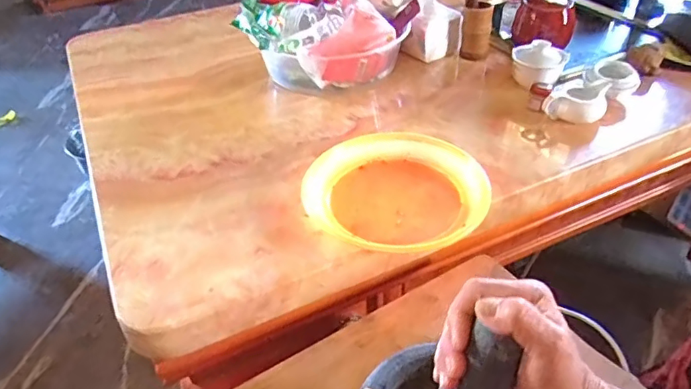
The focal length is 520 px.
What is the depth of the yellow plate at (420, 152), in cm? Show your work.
Edges: (299, 192), (492, 192)
Real span ≈ 24.0 cm
Span in the image = 492 - 299 = 193 px
Distance = focal length · real span / span in the image = 520 · 24.0 / 193 = 64.7 cm
